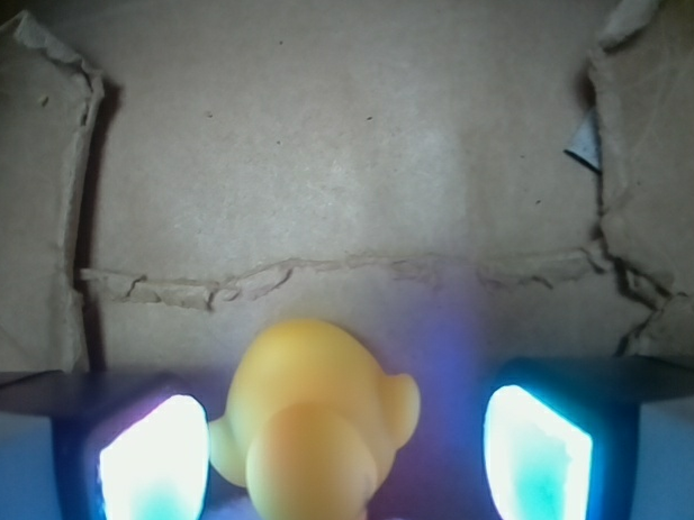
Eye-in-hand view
The distance between the lens and the surface at (531,359) is 6.5 cm.
The estimated distance from the surface at (614,236) to the surface at (537,46) is 3.8 cm.
The depth of the surface at (450,306) is 6.9 cm.
Measured from the camera, the surface at (205,143) is 7.2 cm away.
The camera is separated from the surface at (167,84) by 7.2 cm.
The Euclidean distance from the surface at (205,143) to the surface at (450,306) measures 5.7 cm.
